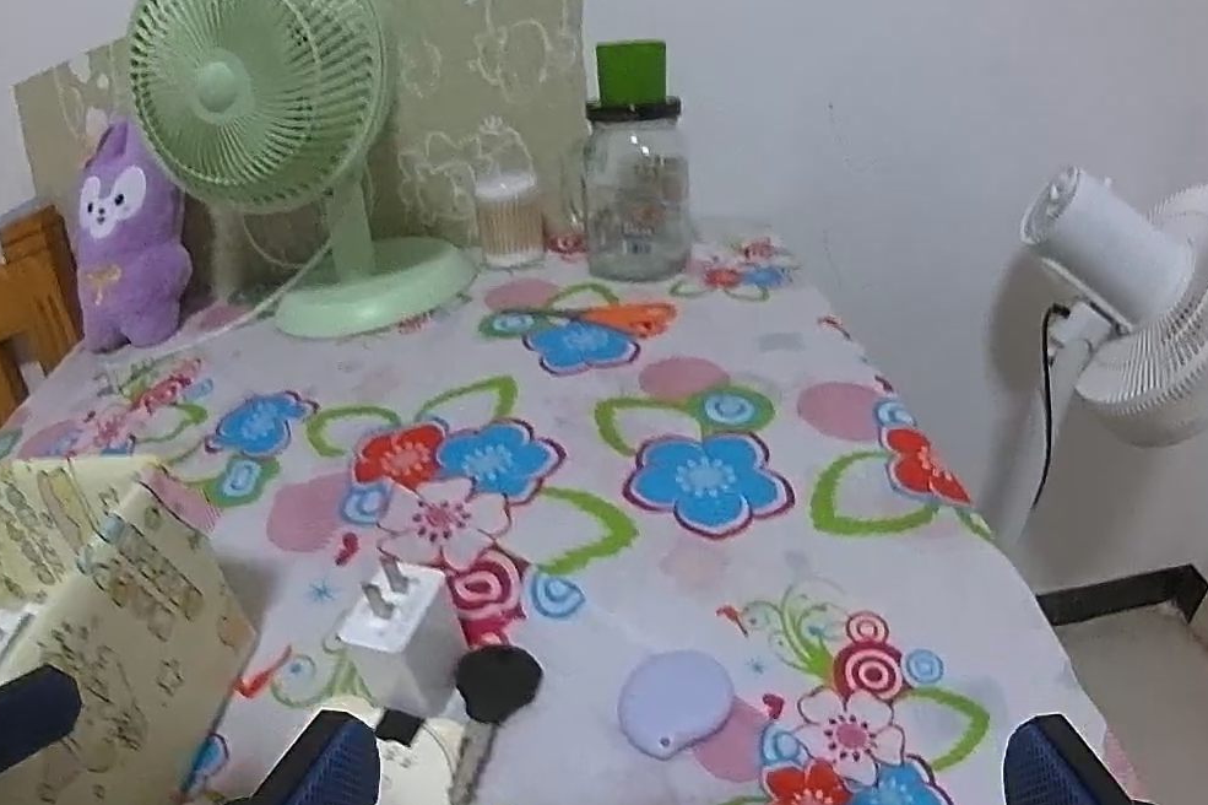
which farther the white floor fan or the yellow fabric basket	The white floor fan.
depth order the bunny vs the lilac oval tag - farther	The lilac oval tag.
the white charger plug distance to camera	0.237 m.
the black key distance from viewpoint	0.268 m.
